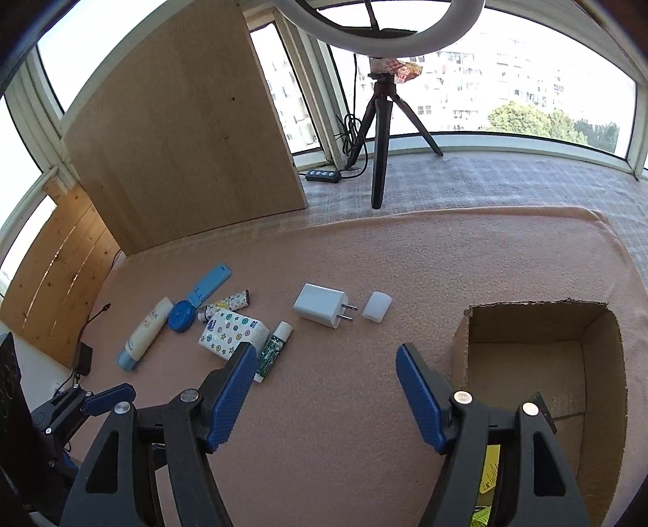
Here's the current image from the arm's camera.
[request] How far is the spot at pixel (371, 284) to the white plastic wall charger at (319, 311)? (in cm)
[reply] about 6.9 cm
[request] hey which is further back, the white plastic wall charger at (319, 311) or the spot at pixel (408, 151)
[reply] the spot at pixel (408, 151)
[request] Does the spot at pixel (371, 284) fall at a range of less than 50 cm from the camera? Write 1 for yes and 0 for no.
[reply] 1
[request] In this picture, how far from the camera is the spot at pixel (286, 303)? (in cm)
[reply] about 29.6 cm
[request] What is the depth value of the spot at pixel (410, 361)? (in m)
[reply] about 0.092 m
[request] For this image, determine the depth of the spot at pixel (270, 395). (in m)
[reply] about 0.235 m
